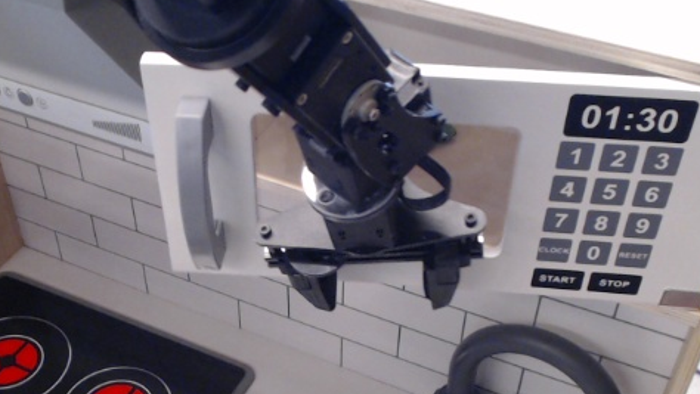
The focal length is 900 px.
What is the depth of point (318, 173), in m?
0.353
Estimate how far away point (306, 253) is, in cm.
41.8
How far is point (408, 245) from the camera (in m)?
0.394
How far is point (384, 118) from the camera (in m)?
0.305
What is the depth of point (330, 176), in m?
0.344
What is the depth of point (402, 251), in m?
0.414
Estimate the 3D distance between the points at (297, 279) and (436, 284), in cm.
6.5
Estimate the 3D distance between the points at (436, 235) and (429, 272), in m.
0.021
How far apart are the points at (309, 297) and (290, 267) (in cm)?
2.8
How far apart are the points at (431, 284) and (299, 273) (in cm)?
6.2
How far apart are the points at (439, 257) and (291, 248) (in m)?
0.067
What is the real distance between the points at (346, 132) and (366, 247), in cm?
10.7
